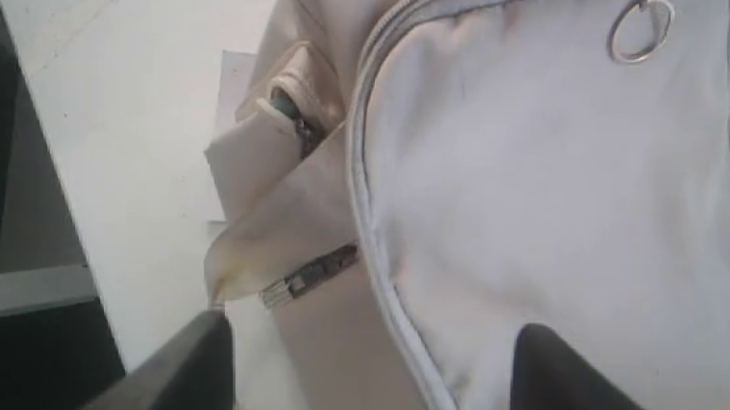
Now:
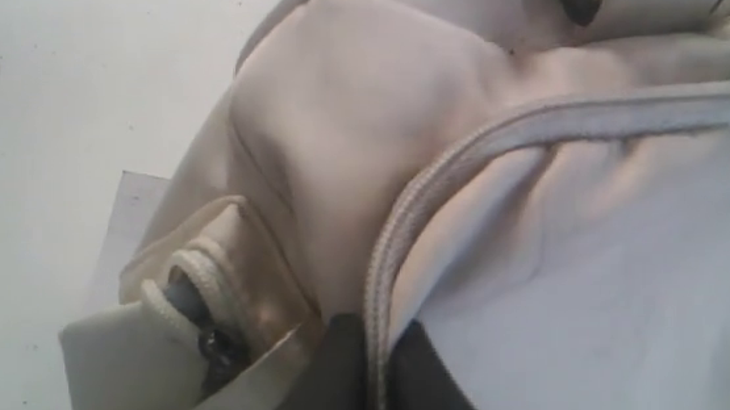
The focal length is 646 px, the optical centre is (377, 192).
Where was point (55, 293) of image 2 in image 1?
[176, 147]
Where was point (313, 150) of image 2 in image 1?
[340, 8]
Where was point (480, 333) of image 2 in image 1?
[452, 111]
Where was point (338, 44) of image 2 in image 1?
out of view
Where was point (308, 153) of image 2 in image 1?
[337, 10]
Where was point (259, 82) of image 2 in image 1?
out of view
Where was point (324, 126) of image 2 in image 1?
out of view
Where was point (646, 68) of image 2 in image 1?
out of view
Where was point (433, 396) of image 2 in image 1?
on the gripper
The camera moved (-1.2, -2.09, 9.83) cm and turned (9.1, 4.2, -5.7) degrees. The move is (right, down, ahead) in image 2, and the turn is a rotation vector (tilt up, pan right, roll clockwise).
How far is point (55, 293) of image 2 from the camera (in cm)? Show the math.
Same point in image 1: (176, 147)
Lens distortion: small
Corrected for the turn = (176, 147) rotated by (-9.1, -4.2, 5.7) degrees = (123, 227)
Shift in x = 123 - 55 = 68 px
Pixels from centre = 123 - 377 = -254 px
Depth = (focal length * move right - pixels from centre * move ahead) / shift = (646 * (-1.2) - (-254) * 9.83) / 68 = (-775.2 - (-2496.82)) / 68 = 1721.62 / 68 = 25.3 cm
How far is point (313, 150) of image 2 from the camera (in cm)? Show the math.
Same point in image 1: (340, 8)
Lens distortion: small
Corrected for the turn = (340, 8) rotated by (-9.1, -4.2, 5.7) degrees = (307, 109)
Shift in y = 109 - 150 = -41 px
Pixels from centre = 109 - 192 = -83 px
Depth = (focal length * move down - pixels from centre * move ahead) / shift = (646 * (-2.09) - (-83) * 9.83) / (-41) = (-1350.14 - (-815.89)) / (-41) = -534.25 / (-41) = 13.0 cm
